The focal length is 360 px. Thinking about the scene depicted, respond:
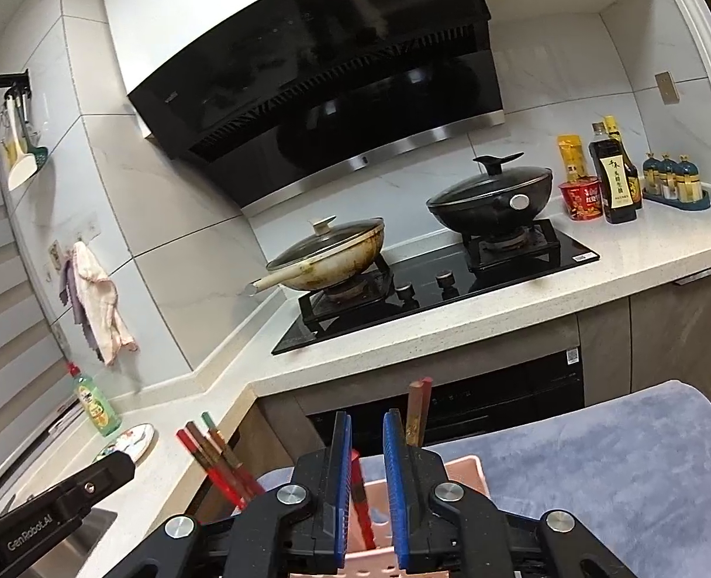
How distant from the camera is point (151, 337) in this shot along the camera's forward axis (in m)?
0.763

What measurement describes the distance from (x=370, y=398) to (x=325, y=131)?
737 mm

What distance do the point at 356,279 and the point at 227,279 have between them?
0.386 meters

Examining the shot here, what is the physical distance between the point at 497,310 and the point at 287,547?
60.0 centimetres

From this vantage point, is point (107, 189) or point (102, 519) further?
point (107, 189)

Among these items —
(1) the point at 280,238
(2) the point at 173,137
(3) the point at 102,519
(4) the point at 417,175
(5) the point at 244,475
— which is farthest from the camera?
(1) the point at 280,238

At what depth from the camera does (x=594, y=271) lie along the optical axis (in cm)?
58.0

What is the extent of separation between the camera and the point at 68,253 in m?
0.733

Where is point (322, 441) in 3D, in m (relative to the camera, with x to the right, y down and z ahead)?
(-0.078, 0.349, 0.779)

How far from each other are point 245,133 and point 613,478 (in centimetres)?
109.1

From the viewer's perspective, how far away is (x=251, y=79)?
75.0 cm

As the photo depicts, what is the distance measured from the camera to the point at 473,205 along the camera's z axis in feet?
2.377

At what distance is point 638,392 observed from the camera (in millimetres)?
347

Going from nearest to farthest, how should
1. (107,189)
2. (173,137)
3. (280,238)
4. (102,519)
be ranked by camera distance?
(102,519)
(107,189)
(173,137)
(280,238)

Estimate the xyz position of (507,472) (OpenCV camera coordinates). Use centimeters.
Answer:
(17.2, 20.3, 34.5)

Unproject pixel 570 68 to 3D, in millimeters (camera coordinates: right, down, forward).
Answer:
(683, -750, 870)

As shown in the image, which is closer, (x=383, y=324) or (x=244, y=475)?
(x=244, y=475)

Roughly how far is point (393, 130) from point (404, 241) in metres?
0.366

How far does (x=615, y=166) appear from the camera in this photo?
0.705m

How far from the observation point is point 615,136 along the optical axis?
29.72 inches

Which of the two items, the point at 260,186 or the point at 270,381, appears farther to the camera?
the point at 260,186

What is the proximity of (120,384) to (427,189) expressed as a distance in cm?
108.9

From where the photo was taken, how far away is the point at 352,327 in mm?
784
